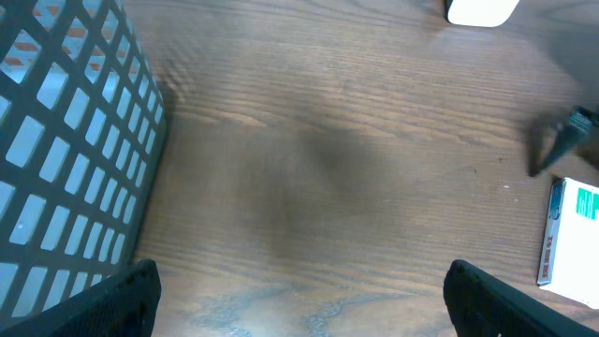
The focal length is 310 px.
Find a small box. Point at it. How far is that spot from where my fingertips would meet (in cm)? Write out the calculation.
Where the fingertips would meet: at (298, 276), depth ≈ 9.5 cm
Small box: at (568, 271), depth ≈ 30.1 cm
Forward = object depth - fingertip depth = 30.1 - 9.5 = 20.6 cm
Right of the fingertips ≈ 26.8 cm
Down from the fingertips ≈ 6.8 cm
Straight-line distance = sqrt(forward^2 + right^2 + down^2) = sqrt(20.6^2 + 26.8^2 + 6.8^2) = 34.5 cm
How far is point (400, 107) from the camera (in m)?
0.392
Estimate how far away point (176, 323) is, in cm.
28.6
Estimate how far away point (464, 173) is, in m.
0.357
